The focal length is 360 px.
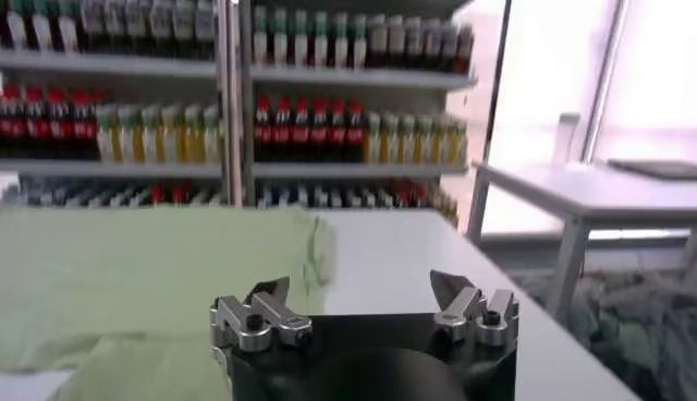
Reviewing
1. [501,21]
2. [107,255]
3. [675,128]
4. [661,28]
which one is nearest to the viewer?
[107,255]

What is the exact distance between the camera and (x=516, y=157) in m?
2.225

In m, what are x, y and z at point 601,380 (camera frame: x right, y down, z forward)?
(0.201, 0.142, 0.288)

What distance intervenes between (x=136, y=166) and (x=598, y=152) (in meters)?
2.504

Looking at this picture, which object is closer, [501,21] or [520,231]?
[501,21]

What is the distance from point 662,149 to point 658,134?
12.5 cm

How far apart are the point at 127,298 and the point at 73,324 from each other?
0.045 meters

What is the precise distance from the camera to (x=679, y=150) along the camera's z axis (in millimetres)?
2293

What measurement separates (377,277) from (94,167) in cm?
81.0

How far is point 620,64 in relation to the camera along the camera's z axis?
6.589ft

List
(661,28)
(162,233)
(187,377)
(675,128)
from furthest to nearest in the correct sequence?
(675,128)
(661,28)
(162,233)
(187,377)

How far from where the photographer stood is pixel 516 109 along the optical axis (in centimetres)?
204.4

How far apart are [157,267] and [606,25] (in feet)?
7.886

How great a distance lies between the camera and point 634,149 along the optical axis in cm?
226.2

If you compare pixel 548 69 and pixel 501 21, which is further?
pixel 548 69

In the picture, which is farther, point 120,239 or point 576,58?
point 576,58

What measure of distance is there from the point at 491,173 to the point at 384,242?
2.208 ft

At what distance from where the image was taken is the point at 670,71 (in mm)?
2042

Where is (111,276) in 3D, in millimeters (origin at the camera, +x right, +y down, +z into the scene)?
(-247, 73, 368)

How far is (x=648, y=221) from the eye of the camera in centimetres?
74.4

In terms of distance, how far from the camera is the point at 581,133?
2.195 meters

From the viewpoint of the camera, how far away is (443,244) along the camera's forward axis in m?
0.499

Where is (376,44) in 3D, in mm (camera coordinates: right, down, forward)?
(68, -463, 1040)
